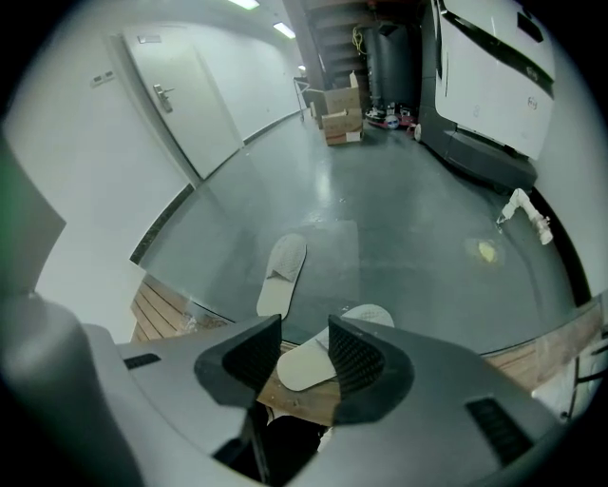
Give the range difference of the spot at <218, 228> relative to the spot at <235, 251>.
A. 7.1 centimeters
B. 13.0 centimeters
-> B
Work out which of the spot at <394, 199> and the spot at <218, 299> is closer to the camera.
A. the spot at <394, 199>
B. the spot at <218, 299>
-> B
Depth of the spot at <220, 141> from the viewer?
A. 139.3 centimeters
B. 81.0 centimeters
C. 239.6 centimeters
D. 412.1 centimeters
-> A
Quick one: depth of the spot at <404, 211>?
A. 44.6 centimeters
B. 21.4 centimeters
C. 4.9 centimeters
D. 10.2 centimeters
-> A
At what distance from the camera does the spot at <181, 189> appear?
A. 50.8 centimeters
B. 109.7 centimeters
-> B
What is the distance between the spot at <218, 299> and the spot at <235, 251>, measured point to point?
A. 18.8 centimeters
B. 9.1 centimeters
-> A
